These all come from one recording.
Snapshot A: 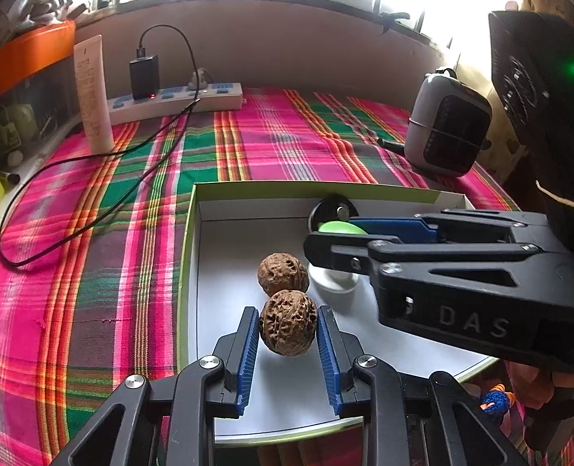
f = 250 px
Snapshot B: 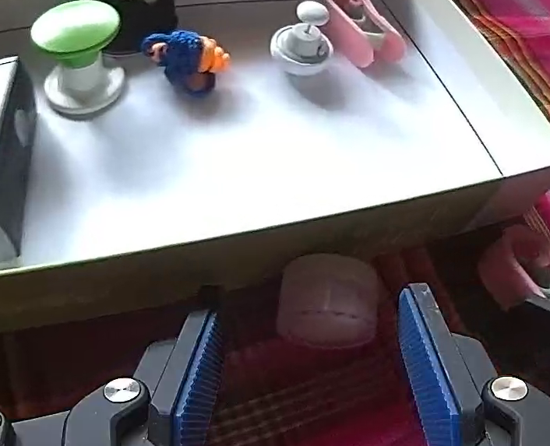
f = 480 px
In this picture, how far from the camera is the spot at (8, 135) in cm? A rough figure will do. around 13 centimeters
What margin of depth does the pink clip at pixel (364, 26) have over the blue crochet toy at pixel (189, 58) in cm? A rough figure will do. around 3 centimeters
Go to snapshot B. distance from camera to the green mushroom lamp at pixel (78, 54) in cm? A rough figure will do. around 14 centimeters
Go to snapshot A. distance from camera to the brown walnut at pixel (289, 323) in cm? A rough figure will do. around 10 centimeters
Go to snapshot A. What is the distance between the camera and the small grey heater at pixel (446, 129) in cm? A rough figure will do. around 24 centimeters
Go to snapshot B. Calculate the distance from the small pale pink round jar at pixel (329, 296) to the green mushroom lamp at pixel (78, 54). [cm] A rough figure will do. around 11 centimeters
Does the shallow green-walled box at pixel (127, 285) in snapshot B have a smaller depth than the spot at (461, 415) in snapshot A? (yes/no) no
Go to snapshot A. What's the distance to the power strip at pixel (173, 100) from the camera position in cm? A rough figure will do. around 30 centimeters
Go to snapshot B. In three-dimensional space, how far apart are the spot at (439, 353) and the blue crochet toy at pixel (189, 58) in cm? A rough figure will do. around 14 centimeters
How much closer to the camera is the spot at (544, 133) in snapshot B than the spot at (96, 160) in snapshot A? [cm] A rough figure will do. 7 centimeters
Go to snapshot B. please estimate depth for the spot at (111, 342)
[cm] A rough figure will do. around 13 centimeters
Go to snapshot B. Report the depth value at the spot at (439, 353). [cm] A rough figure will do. around 9 centimeters
